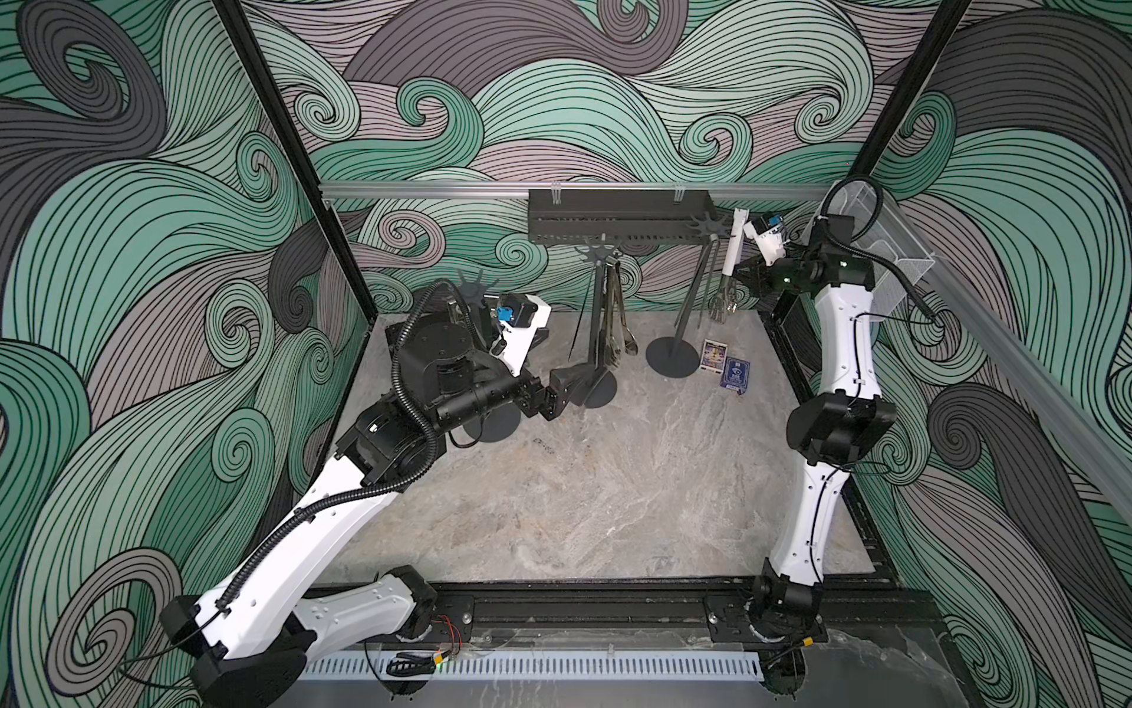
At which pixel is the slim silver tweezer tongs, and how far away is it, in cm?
(726, 294), 87.7 cm
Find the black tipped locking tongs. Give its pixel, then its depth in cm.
(612, 270), 75.2 cm
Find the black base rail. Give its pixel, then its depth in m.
(757, 602), 0.676 m
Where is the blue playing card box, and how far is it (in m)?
(735, 374), 1.077 m
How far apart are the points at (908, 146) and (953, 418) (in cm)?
51.8
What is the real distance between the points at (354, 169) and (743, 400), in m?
1.053
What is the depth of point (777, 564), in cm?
66.3
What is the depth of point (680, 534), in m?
0.848
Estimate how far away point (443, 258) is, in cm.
114.4
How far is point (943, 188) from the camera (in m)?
0.757
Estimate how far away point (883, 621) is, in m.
0.757
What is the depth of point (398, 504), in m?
0.883
